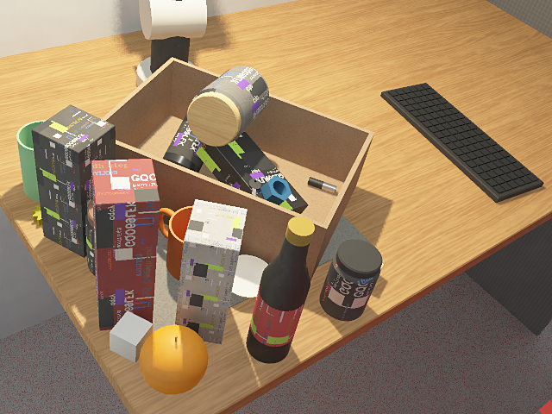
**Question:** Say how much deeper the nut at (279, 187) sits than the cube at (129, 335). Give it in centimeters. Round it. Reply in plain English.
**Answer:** Around 19 cm deeper.

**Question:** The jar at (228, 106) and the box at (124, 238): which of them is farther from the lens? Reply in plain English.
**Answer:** The jar, I'd say.

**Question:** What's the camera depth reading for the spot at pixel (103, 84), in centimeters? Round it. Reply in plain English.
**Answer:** Roughly 122 cm.

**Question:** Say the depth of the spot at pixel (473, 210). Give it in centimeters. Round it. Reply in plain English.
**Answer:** The spot at pixel (473, 210) sits about 114 cm away.

